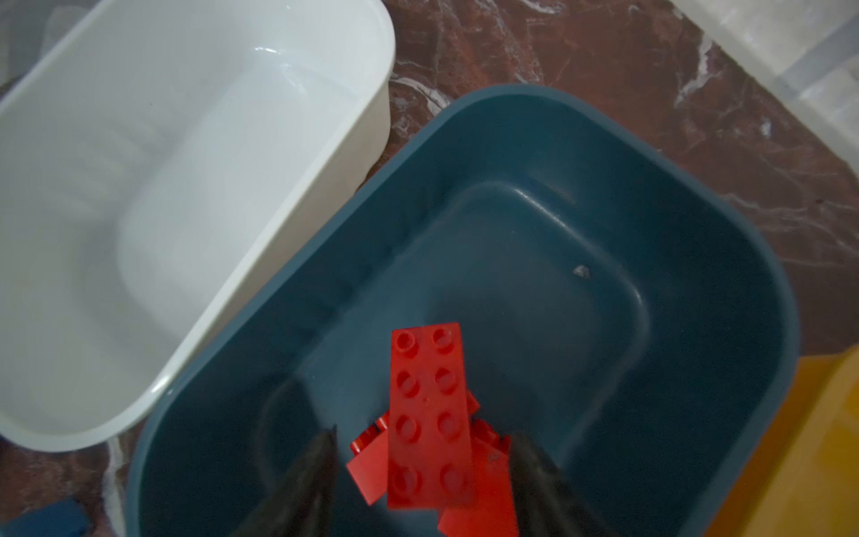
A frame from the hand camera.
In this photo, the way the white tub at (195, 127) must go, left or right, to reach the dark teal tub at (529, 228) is right.
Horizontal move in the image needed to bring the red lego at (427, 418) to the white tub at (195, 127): left.
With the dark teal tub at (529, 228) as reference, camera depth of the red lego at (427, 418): closer.
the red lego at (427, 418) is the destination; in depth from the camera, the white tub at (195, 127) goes closer
